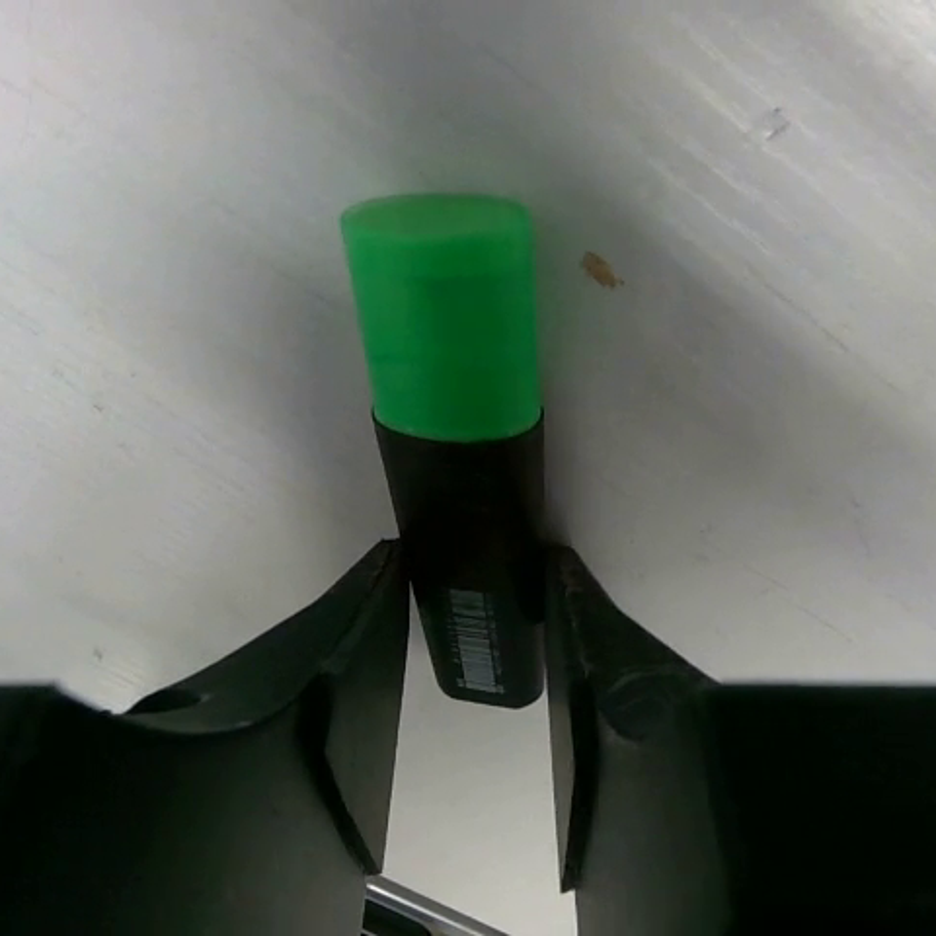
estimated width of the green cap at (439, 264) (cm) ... 2.5
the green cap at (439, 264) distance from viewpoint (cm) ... 9.8
